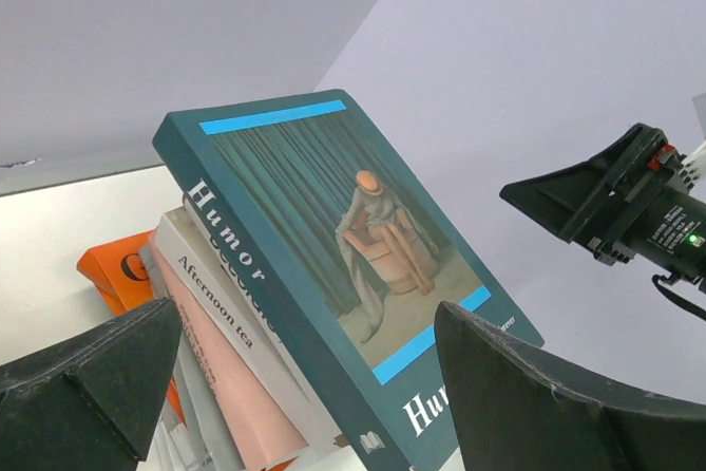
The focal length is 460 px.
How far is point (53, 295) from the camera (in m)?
0.48
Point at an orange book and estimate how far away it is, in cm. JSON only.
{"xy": [110, 264], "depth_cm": 43.5}
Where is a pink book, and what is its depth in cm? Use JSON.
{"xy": [268, 438], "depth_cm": 34.0}
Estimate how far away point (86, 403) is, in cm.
9.1
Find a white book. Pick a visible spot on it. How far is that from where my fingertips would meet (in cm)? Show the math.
Where the fingertips would meet: pixel (299, 302), depth ≈ 14.9 cm
White book: pixel (180, 243), depth ≈ 35.6 cm
Forward = object depth - fingertip depth = 35.6 - 14.9 = 20.7 cm
Right of the fingertips ≈ -9.9 cm
Down from the fingertips ≈ -2.3 cm
Distance = √(forward² + right² + down²) = √(20.7² + (-9.9)² + (-2.3)²) = 23.1 cm
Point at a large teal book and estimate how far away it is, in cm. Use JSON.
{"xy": [348, 253], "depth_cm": 30.8}
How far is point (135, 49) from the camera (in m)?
0.50
